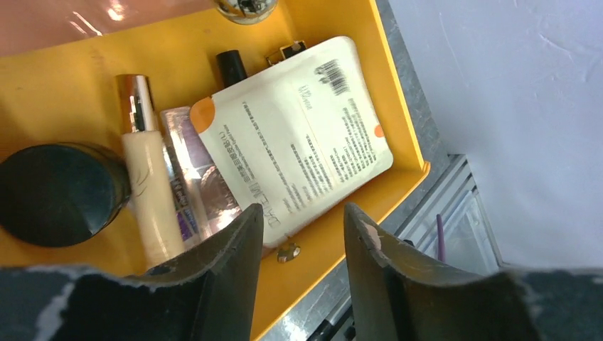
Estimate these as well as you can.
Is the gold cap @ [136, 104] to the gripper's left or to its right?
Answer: Left
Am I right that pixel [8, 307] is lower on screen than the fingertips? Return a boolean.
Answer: True
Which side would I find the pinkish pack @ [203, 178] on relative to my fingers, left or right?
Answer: Left
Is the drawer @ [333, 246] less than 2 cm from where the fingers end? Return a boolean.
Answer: False
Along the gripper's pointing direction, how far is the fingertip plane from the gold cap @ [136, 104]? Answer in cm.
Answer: 4.2 cm
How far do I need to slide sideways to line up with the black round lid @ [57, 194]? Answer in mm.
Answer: 101 mm left
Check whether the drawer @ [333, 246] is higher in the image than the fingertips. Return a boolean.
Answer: False
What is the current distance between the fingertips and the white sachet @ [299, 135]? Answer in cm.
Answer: 6.2 cm
